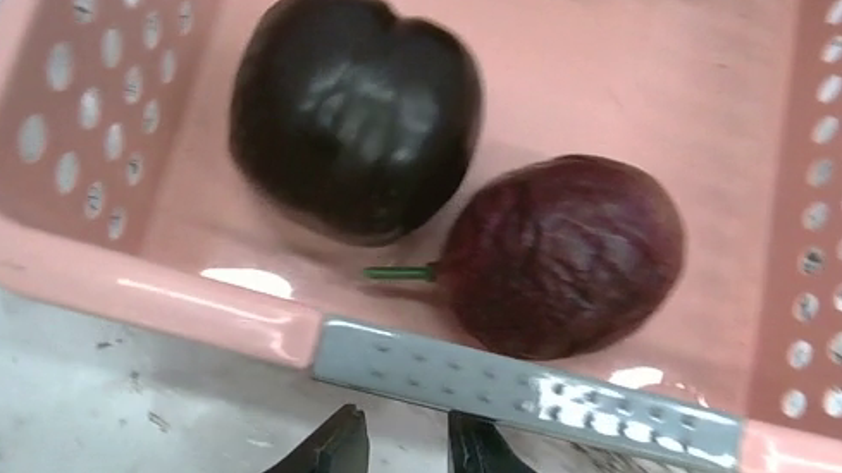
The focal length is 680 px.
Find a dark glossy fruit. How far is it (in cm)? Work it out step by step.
Pixel: (355, 105)
Edges: (242, 58), (464, 173)
Size in the image = √((464 - 242)² + (173 - 58)²) = 250 px
Real size ≈ 5.9 cm
Distance = focal length · real size / size in the image = 680 · 5.9 / 250 = 16.0 cm
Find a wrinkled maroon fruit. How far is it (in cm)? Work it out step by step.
Pixel: (565, 253)
Edges: (464, 327), (661, 186)
Size in the image = √((661 - 464)² + (327 - 186)²) = 242 px
Real size ≈ 5.9 cm
Distance = focal length · real size / size in the image = 680 · 5.9 / 242 = 16.6 cm
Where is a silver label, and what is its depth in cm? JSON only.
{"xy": [522, 399], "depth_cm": 11.2}
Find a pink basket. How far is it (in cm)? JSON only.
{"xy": [142, 296], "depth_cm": 10.9}
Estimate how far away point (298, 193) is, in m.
0.159
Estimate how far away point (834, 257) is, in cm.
20.1
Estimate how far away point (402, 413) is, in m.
0.196
